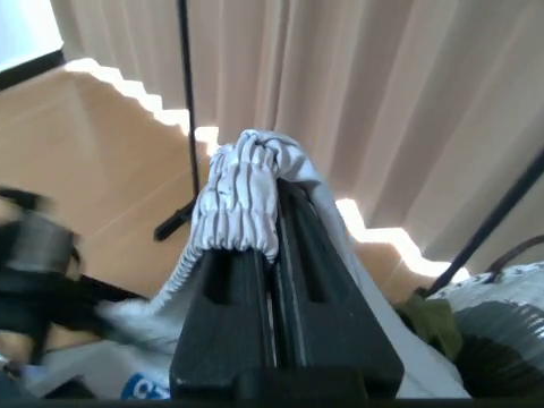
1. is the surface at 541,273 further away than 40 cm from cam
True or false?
true
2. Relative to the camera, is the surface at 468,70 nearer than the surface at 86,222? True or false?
true
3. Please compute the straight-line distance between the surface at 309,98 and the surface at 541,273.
64.0 cm
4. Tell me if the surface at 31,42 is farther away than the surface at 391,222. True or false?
true
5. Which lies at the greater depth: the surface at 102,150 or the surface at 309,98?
the surface at 102,150
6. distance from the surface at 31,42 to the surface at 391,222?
187.8 cm
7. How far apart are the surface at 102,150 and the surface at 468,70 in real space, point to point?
115.9 cm
